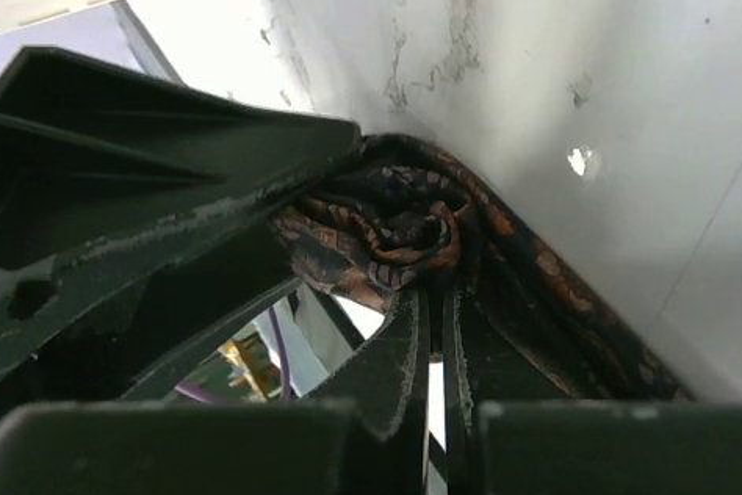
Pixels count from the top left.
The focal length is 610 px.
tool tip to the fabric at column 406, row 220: 2.1 cm
